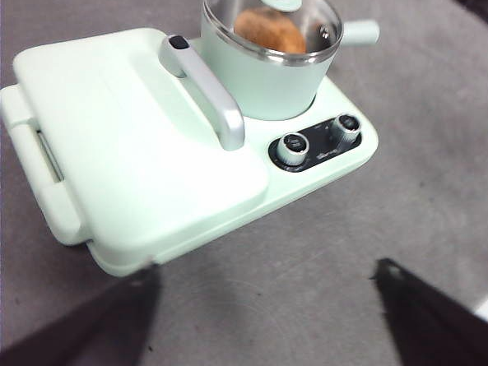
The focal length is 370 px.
Prompt: How far should the end effector advance along its axis to be level with the potato at (269, 30)?
[A] 0.174 meters
[B] 0.652 meters
[C] 0.337 meters
[D] 1.262 meters
Response: [C]

Prompt: To get the tool pointing straight at the potato at (269, 30), which way do I go and by how much?
[A] left: 0.001 meters, up: 0.084 meters
[B] left: 0.001 meters, down: 0.084 meters
Response: [A]

